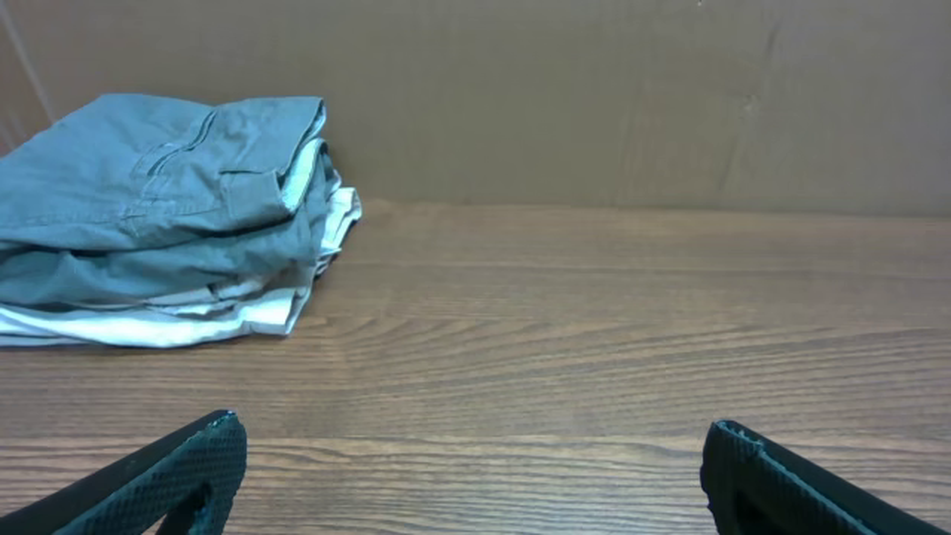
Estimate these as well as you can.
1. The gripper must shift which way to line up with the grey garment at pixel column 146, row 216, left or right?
Left
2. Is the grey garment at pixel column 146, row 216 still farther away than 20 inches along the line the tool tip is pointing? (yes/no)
No
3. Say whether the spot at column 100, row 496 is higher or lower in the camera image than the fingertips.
Lower
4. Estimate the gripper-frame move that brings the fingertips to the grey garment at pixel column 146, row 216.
Left by 9.2 inches, down by 1.7 inches, forward by 9.8 inches
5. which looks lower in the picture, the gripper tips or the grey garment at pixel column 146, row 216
The gripper tips
